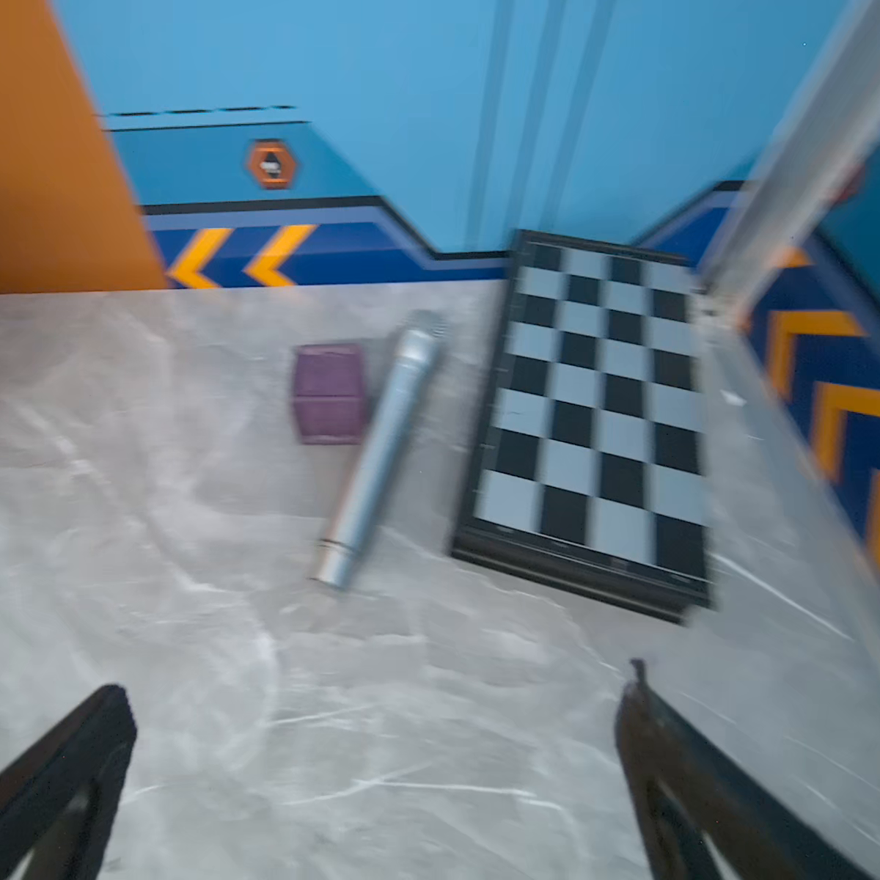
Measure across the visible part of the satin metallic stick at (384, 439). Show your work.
Physical size ≈ 22.8 cm
Edge pixels: (329, 586), (432, 313)
Apparent size = √((432 − 329)² + (586 − 313)²) = 292 px
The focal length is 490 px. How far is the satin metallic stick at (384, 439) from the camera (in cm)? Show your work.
Distance from the camera = focal length × physical size / apparent size = 490 × 22.8 / 292 = 38.3 cm
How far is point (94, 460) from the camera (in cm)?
40.6
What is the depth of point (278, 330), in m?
0.481
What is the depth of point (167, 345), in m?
0.474
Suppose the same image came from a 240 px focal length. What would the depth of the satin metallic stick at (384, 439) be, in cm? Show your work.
Distance from the camera = focal length × physical size / apparent size = 240 × 22.8 / 292 = 18.7 cm
